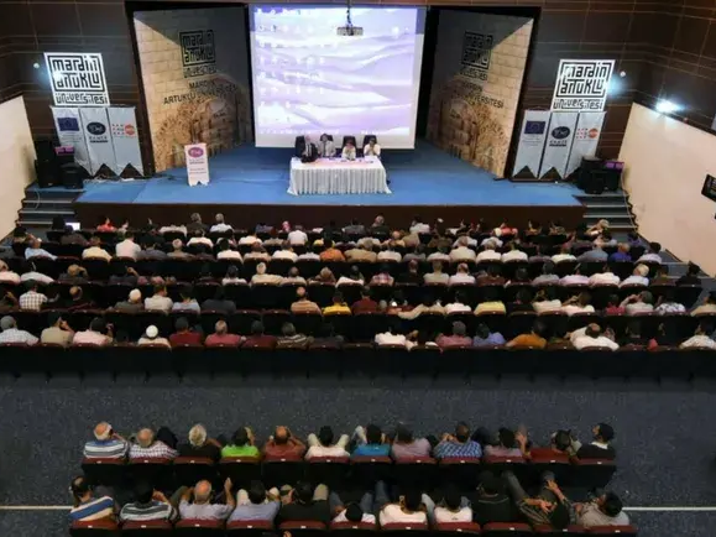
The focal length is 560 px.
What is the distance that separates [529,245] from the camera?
9104mm

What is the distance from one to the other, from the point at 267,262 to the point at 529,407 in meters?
4.07

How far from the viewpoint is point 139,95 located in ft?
38.1

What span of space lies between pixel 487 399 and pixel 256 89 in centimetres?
874

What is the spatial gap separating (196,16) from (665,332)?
11404 millimetres

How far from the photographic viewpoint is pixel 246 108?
1461 centimetres

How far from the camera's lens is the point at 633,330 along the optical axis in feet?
23.4

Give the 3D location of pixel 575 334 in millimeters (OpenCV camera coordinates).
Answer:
(2704, 822, 6989)

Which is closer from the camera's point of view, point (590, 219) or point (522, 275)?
point (522, 275)

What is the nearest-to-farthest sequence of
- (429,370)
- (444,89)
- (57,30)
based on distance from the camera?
1. (429,370)
2. (57,30)
3. (444,89)

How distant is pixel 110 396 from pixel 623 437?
5.92 m

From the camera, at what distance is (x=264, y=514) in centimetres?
436

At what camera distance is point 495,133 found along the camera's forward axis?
12.8m

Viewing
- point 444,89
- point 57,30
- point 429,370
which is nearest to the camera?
point 429,370

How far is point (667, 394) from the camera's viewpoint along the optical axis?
6.96 metres

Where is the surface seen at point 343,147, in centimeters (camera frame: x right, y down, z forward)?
(-33, -270, 1250)

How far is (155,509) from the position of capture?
427cm

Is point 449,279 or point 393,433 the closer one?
point 393,433

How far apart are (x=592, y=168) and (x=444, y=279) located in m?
6.32

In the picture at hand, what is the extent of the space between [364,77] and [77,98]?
610 cm

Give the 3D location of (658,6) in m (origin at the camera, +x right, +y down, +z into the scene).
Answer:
(6.06, -5.27, 11.36)

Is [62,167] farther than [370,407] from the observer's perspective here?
Yes

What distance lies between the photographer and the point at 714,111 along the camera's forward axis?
9.99 metres
